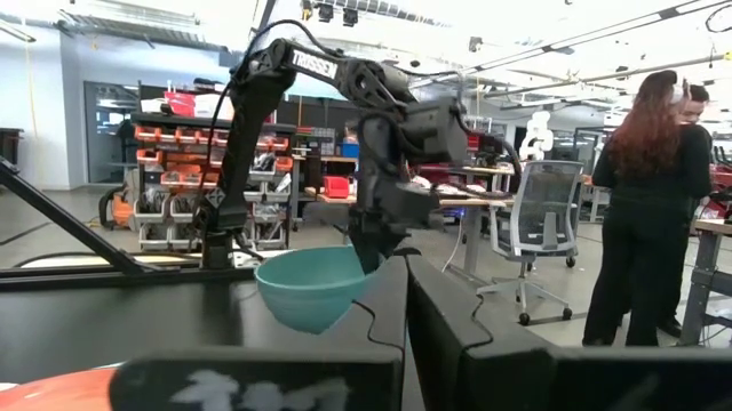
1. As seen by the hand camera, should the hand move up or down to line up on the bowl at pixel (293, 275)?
Down
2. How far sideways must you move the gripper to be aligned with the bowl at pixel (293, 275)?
Left: 109 mm
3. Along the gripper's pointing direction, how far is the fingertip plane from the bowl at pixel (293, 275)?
322 mm
